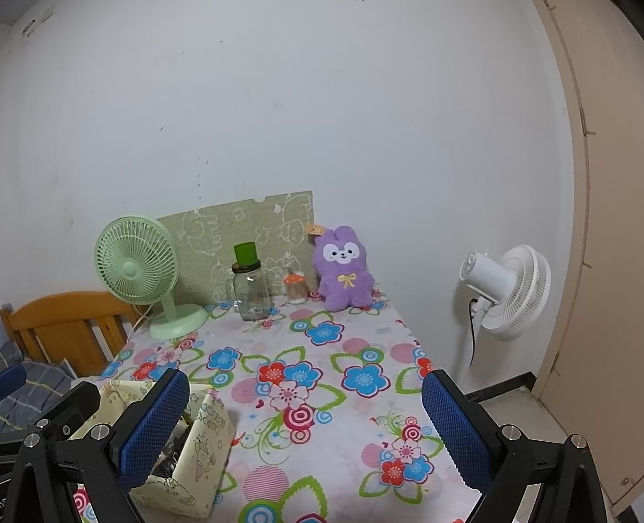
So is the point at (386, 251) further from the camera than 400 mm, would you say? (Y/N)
Y
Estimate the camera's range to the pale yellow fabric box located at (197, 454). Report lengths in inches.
8.7
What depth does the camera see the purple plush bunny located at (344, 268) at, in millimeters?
677
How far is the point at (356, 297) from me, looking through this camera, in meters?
0.668
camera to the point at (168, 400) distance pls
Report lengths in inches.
3.3
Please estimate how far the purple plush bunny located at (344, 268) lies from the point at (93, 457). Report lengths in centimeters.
64.5
